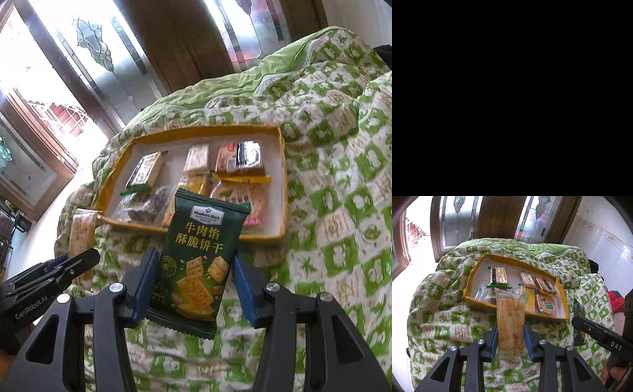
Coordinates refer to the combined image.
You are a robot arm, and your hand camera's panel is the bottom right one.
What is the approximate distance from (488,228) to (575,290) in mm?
967

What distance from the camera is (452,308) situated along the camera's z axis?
0.19m

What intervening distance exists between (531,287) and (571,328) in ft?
0.64

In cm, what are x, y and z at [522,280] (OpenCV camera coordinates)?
(3.6, -6.2, 28.3)

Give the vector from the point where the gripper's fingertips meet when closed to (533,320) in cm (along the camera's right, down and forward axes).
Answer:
(6.0, 2.0, 10.4)

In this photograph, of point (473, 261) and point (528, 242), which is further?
point (528, 242)

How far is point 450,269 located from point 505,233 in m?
0.84

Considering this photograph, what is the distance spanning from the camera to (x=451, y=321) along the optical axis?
17.9 cm

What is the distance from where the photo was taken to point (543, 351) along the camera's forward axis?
67 millimetres

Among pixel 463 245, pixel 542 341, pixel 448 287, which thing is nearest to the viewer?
pixel 542 341

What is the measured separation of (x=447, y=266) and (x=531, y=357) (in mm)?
338

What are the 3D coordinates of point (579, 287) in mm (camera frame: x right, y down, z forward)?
(311, -60, 334)

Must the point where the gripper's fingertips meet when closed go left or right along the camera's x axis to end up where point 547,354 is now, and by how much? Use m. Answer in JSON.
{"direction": "right", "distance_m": 0.030}

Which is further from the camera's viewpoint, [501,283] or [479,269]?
[479,269]

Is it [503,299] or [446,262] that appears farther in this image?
[446,262]

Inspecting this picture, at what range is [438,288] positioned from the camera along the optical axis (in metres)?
0.18

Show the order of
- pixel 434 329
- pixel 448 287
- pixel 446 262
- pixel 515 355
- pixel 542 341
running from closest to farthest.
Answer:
pixel 542 341 → pixel 515 355 → pixel 434 329 → pixel 448 287 → pixel 446 262

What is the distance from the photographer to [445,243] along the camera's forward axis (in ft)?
2.52

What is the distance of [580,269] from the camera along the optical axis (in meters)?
0.38

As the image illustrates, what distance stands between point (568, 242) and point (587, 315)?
1035mm

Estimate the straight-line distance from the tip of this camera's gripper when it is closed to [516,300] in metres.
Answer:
0.04

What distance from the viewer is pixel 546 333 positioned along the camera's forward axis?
22.3 cm

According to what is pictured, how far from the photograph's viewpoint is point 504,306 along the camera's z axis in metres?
0.11

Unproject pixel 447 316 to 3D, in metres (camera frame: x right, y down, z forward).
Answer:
(-0.149, 0.038, 0.178)

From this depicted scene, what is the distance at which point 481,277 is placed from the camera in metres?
0.26

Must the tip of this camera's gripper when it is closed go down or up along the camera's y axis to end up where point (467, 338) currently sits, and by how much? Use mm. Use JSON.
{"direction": "down", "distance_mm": 44}

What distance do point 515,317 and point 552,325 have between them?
0.602 ft
